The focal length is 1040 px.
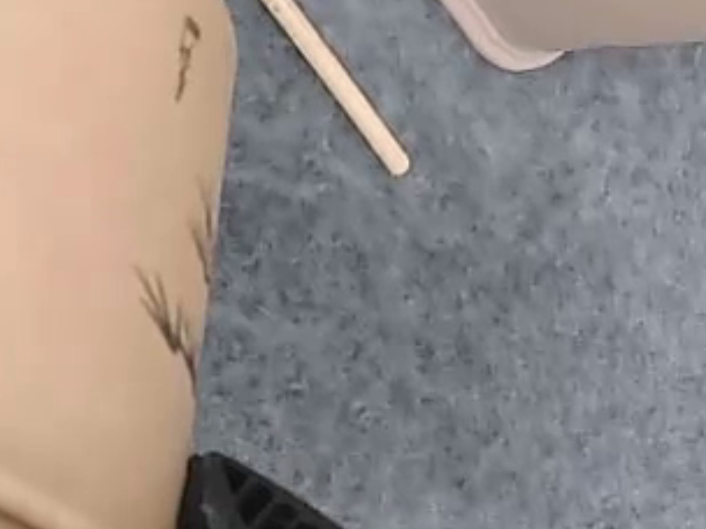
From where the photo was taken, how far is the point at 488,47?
0.263 m

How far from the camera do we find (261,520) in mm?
115

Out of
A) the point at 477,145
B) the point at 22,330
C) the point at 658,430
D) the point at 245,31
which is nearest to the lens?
the point at 22,330

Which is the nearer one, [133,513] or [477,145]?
[133,513]

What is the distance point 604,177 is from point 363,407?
90 mm

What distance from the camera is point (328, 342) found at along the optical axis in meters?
0.257

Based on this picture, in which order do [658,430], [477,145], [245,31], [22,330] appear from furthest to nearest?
[658,430] → [477,145] → [245,31] → [22,330]

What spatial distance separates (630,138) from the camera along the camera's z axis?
11.40 inches

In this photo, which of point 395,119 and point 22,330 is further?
point 395,119

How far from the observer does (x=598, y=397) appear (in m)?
0.296

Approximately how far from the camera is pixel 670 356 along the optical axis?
30.5 cm

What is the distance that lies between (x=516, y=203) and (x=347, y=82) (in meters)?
0.059

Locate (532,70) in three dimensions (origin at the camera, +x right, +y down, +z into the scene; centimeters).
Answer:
(4.5, -4.9, 27.3)

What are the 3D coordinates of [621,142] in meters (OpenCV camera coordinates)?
(0.071, -0.032, 0.289)

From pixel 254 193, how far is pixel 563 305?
0.309 feet

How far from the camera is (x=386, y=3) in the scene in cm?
25.3

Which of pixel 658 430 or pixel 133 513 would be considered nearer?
pixel 133 513

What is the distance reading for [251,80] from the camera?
0.240 meters

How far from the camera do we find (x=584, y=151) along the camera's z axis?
284 millimetres

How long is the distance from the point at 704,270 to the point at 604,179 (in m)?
0.045

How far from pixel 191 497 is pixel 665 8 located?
14.3 centimetres

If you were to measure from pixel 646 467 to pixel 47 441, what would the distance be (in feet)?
0.800

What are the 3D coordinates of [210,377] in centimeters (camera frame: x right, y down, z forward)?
(-3.4, 2.7, 24.3)
